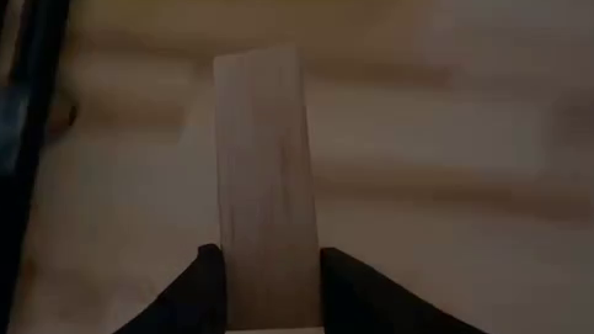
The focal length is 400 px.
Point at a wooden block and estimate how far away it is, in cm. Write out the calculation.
Position in the image: (265, 176)
Edge pixels: (252, 51), (277, 327)
Size in pixels = sqrt((277 - 252)^2 + (327 - 51)^2) = 277 px
Actual size: about 7.4 cm
Distance from the camera = focal length * actual size / size in pixels = 400 * 7.4 / 277 = 10.7 cm
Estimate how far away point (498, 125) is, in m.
0.217
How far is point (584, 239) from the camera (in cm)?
20.3
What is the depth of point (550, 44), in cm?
21.6
